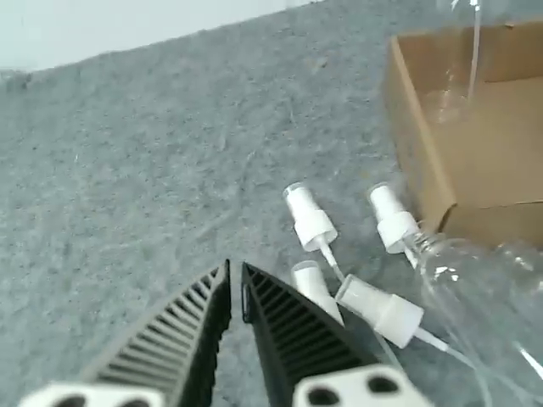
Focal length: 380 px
### Is the separation between the capped bottle at pixel (476, 270) and the camera under 48 cm? Return JSON.
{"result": true}

### Taking depth into account, what's the distance between the capped bottle at pixel (476, 270) and the spot at pixel (529, 236) in cm? No need to be exact. Return JSON.
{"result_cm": 4}

### How far from the spot at pixel (461, 121) is the spot at pixel (308, 362) in cm? No need to be exact. Return JSON.
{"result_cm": 28}

### i need the depth for the spot at pixel (470, 317)
[cm] No need to be exact. Return JSON.
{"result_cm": 20}

### The spot at pixel (471, 253) vs the spot at pixel (84, 107): is the first one nearer the camera? Return JSON.
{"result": true}

### quick check: the spot at pixel (308, 362) or the spot at pixel (529, 236) closer to cam? Return JSON.
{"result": "spot at pixel (308, 362)"}

